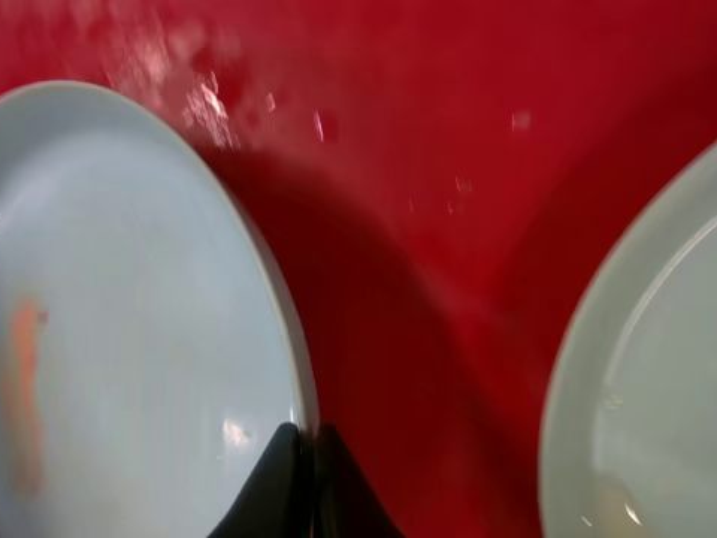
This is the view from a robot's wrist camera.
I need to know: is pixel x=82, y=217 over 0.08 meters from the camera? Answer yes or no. yes
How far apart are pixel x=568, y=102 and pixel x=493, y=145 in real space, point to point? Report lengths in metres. 0.020 meters
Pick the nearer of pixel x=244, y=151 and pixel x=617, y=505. pixel x=617, y=505
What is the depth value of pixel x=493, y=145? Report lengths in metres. 0.132 meters
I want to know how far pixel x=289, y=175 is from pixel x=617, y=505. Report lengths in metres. 0.122 meters
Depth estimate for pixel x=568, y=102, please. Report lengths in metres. 0.128 meters
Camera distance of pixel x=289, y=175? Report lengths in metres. 0.145 meters
